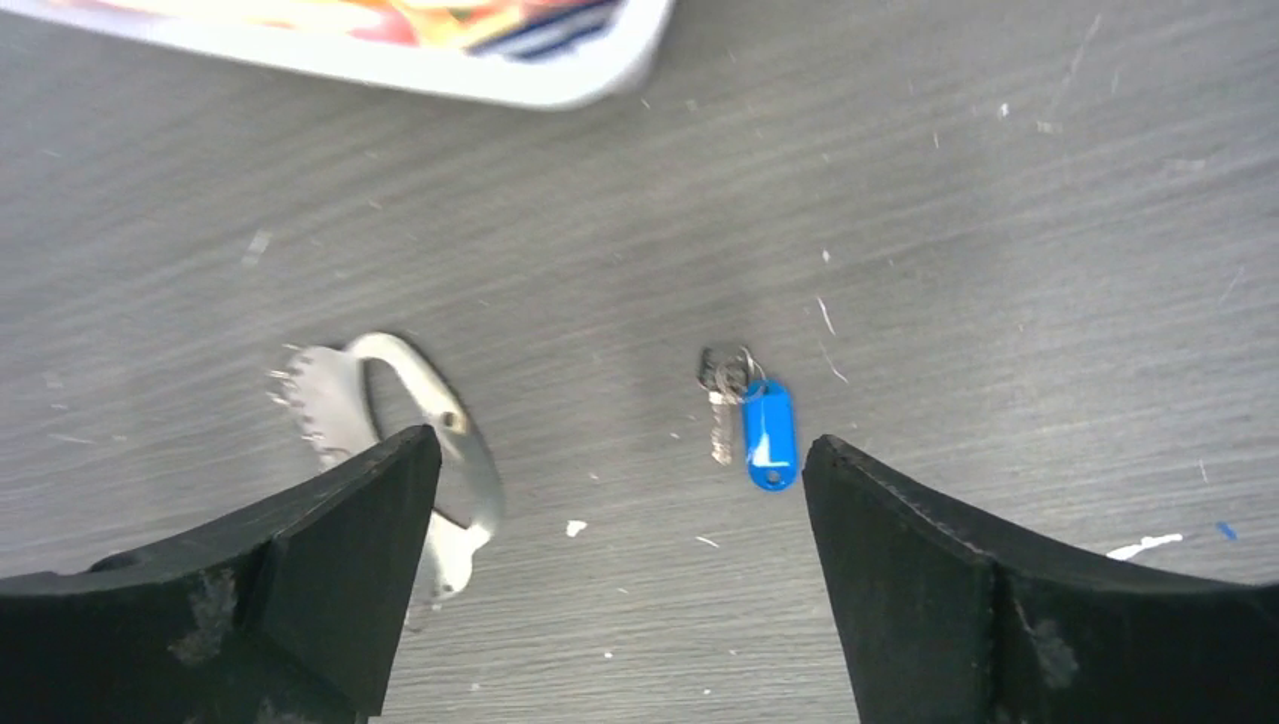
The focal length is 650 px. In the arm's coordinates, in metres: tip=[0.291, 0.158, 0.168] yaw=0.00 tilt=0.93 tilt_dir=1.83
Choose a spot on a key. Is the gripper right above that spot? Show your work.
Key: pixel (726, 361)
Where the gripper would land: (731, 416)
Error right in the picture ≈ -0.002 m
Error up in the picture ≈ 0.024 m
Picture right, in the arm's axes = (cos(yaw), sin(yaw)) = (cos(0.00), sin(0.00)) = (1.000, 0.000)
Picture up, in the arm's axes = (-sin(yaw), cos(yaw)) = (0.000, 1.000)
Move = error right · picture right + error up · picture up = -0.002 · (1.000, 0.000) + 0.024 · (0.000, 1.000) = (-0.002, 0.024) m
Goal = tip + move = (0.291, 0.158) + (-0.002, 0.024) = (0.289, 0.182) m
Distance to move = √((-0.002)² + 0.024²) = 0.024 m
Lined up (within 0.02 m)? 0.024 ≥ 0.02, so no
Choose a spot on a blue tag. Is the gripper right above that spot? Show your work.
Blue tag: pixel (765, 408)
Where the gripper would land: (731, 416)
Error right in the picture ≈ 0.016 m
Error up in the picture ≈ 0.004 m
Picture right, in the arm's axes = (cos(yaw), sin(yaw)) = (cos(0.00), sin(0.00)) = (1.000, 0.000)
Picture up, in the arm's axes = (-sin(yaw), cos(yaw)) = (0.000, 1.000)
Move = error right · picture right + error up · picture up = 0.016 · (1.000, 0.000) + 0.004 · (0.000, 1.000) = (0.016, 0.004) m
Goal = tip + move = (0.291, 0.158) + (0.016, 0.004) = (0.307, 0.162) m
Distance to move = √(0.016² + 0.004²) = 0.016 m
Lined up (within 0.02 m)? 0.016 < 0.02, so yes
